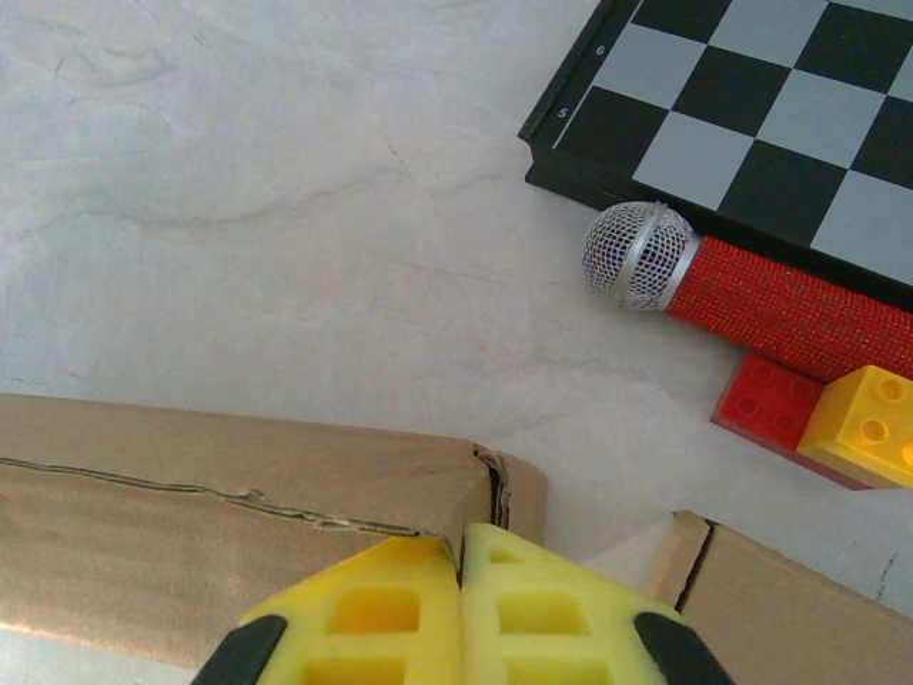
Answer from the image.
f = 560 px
Prompt: Which way does the chessboard at pixel (742,100) have to go in the picture to reach the red microphone? Up or down?
Response: Down.

Prompt: Which lateral side of the chessboard at pixel (742,100), as seen in the photo, are the fingertips on?
Response: Left.

Prompt: Is the gripper to the right or left of the red microphone in the image?
Response: Left.

